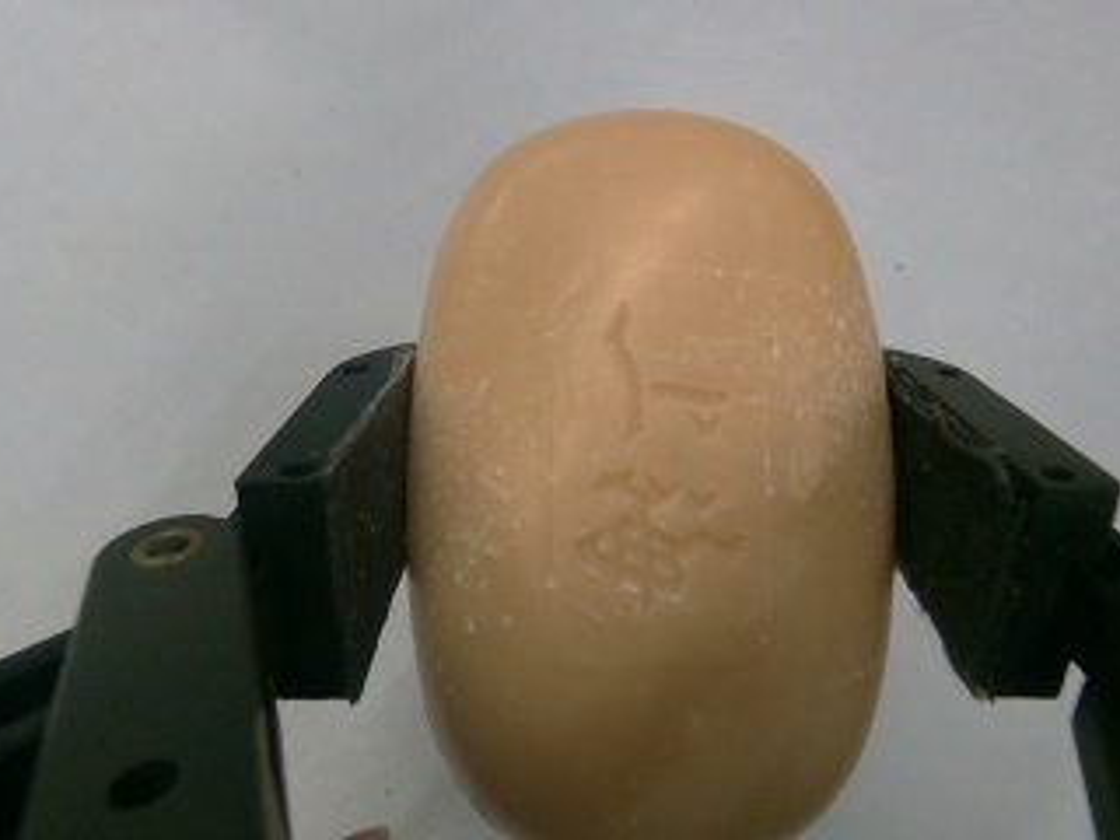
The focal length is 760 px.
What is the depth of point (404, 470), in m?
0.092
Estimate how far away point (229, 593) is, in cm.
6.5
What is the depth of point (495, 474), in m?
0.080
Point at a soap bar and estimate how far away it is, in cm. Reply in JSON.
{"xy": [652, 467], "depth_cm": 7.7}
